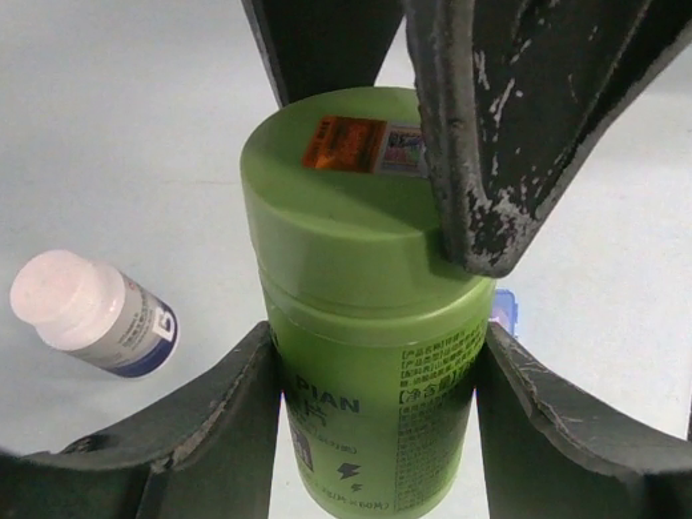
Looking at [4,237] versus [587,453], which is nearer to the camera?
[587,453]

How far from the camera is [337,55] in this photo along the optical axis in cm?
11.0

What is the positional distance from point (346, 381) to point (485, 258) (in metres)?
0.040

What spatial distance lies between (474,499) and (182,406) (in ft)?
0.745

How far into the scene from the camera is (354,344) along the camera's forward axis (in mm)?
102

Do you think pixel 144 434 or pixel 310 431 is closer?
pixel 144 434

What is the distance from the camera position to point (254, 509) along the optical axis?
98 millimetres

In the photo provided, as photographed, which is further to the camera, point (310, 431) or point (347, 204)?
point (310, 431)

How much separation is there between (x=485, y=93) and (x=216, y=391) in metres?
0.065

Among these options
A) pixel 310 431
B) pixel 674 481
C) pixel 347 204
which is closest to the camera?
pixel 674 481

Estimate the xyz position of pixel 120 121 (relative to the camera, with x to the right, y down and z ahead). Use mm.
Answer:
(-173, -106, 457)

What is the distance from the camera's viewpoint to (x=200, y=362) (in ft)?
1.141

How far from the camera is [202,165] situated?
0.417 meters

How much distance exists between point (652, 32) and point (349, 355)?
0.070 m

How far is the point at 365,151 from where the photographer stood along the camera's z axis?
3.97 inches

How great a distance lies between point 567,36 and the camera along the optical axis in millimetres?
67

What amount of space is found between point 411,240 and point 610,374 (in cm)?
24.7

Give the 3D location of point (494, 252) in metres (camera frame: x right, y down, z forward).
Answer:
(0.022, -0.001, 0.085)

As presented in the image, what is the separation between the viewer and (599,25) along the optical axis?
67mm

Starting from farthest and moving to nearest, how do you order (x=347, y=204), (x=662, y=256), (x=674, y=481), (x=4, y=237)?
(x=4, y=237)
(x=662, y=256)
(x=347, y=204)
(x=674, y=481)

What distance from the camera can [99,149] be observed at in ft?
1.474

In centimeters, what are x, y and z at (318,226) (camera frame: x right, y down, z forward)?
(-0.4, -0.5, 8.8)

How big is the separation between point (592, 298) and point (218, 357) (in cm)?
21.9
